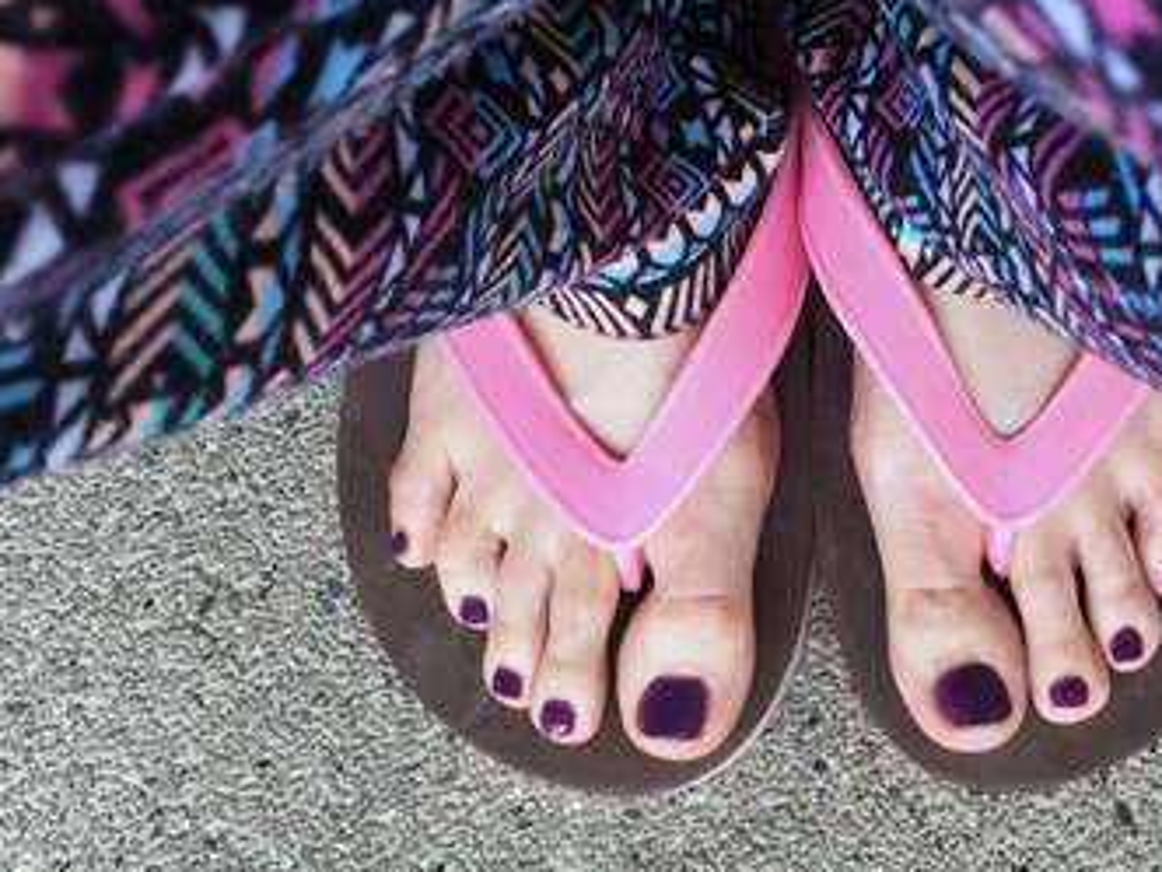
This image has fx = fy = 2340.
please estimate depth for the v-shaped thong strap at <932, 369> 51.1 cm
